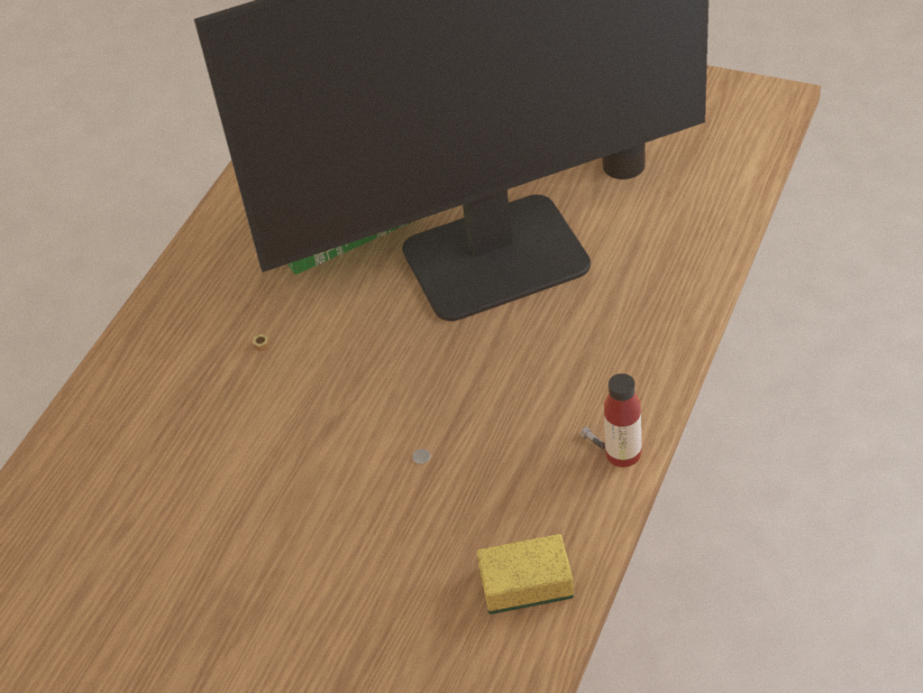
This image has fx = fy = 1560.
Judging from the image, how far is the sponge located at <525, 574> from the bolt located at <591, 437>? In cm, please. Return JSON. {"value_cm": 23}
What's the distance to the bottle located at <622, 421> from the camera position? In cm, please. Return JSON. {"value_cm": 177}
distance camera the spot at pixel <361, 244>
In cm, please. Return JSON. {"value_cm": 213}
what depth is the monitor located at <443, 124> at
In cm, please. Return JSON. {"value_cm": 189}
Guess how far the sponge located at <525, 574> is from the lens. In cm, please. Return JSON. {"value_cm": 170}
